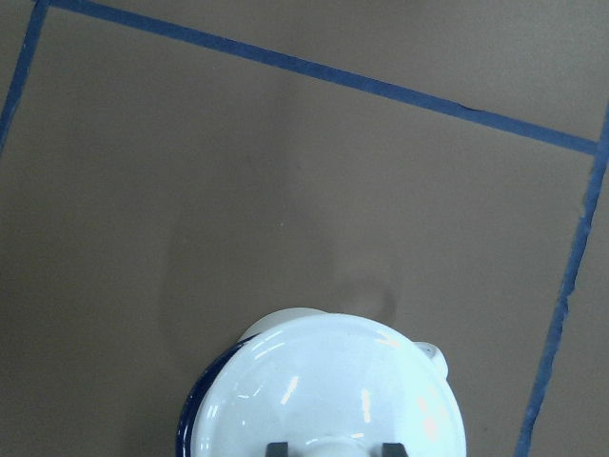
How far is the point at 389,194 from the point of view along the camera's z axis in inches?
11.75

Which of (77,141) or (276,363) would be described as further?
(77,141)

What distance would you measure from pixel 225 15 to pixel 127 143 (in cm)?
11.0

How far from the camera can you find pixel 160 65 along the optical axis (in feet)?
0.989

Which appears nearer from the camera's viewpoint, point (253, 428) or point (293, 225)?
point (253, 428)

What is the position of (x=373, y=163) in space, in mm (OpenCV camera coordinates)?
(46, -46, 299)

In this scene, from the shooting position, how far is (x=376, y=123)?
30.0cm

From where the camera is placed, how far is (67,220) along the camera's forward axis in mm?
299

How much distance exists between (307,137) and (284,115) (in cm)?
2.1

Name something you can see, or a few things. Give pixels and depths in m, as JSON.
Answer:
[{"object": "lid", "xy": [333, 380], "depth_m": 0.171}]

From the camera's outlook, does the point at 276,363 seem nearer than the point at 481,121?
Yes

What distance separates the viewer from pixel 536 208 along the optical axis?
0.978 ft

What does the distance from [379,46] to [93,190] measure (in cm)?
21.7

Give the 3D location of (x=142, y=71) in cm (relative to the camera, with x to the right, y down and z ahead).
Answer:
(-11.1, -10.8, 30.1)

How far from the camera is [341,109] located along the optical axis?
0.984 feet

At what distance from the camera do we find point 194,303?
298mm

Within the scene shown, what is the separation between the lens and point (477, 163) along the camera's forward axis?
0.299 metres

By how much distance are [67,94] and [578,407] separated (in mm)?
406
